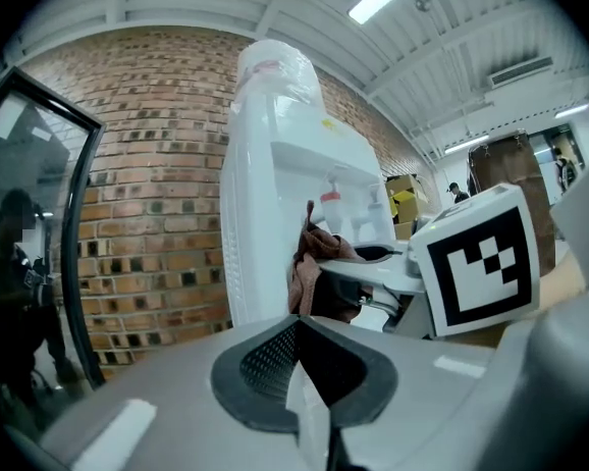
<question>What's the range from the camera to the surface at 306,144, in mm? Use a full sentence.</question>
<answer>In camera coordinates, the surface at 306,144 has a depth of 184 mm.</answer>
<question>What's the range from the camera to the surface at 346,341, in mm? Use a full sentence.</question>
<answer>In camera coordinates, the surface at 346,341 has a depth of 68 mm.</answer>
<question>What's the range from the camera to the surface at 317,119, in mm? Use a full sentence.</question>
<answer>In camera coordinates, the surface at 317,119 has a depth of 210 mm.</answer>
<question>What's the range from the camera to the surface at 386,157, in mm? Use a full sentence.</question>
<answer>In camera coordinates, the surface at 386,157 has a depth of 1426 mm.</answer>
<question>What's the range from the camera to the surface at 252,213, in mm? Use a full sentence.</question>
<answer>In camera coordinates, the surface at 252,213 has a depth of 138 mm.</answer>
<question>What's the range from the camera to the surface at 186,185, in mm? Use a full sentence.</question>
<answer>In camera coordinates, the surface at 186,185 has a depth of 455 mm.</answer>
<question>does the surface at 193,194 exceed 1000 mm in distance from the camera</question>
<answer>No.</answer>
